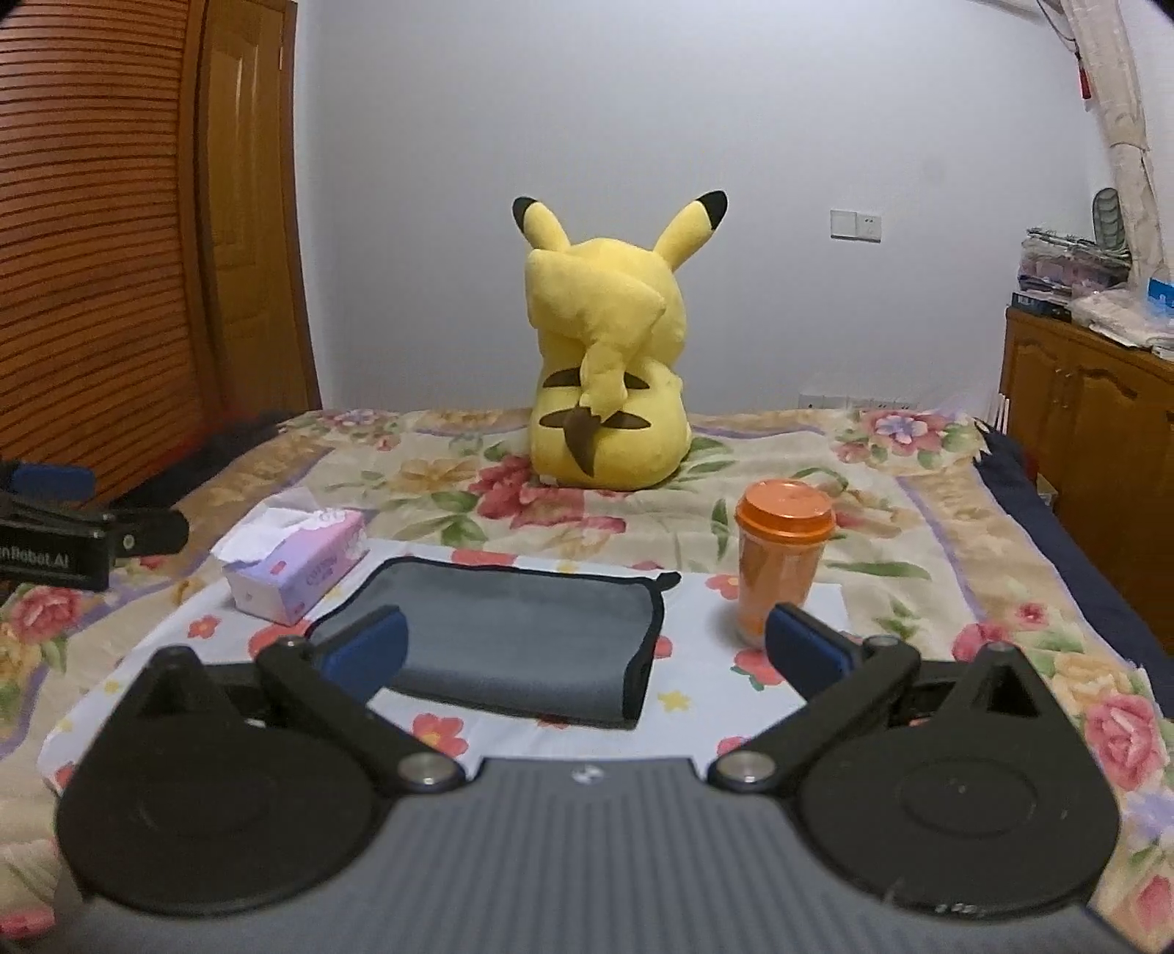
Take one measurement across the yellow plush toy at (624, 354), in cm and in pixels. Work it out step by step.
Physical size ~ 36.2 cm
Edge pixels: (621, 241), (628, 489)
Size in pixels = sqrt((628 - 621)**2 + (489 - 241)**2) = 248 px
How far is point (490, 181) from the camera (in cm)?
158.9
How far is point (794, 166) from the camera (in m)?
1.396
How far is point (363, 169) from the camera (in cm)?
162.5
